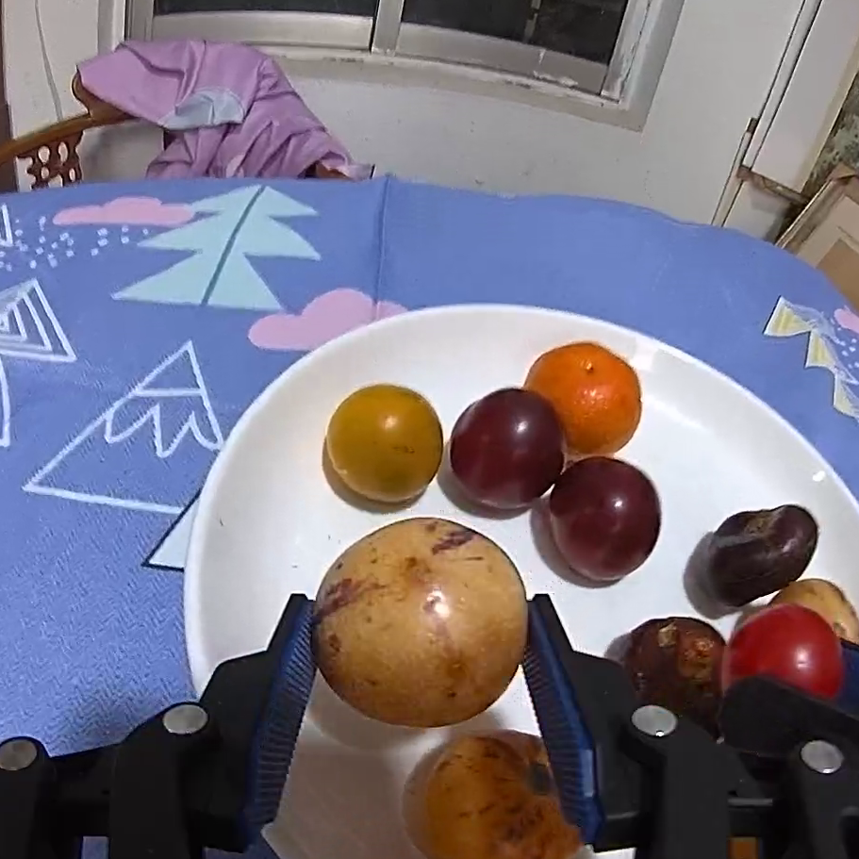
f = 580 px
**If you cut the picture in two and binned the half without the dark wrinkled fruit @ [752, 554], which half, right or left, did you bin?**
left

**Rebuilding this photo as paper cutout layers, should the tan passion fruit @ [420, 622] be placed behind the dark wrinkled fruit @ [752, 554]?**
no

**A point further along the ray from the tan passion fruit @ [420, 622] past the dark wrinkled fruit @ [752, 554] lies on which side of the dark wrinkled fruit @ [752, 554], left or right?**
right

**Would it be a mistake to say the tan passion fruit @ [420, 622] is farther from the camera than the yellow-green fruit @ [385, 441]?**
yes

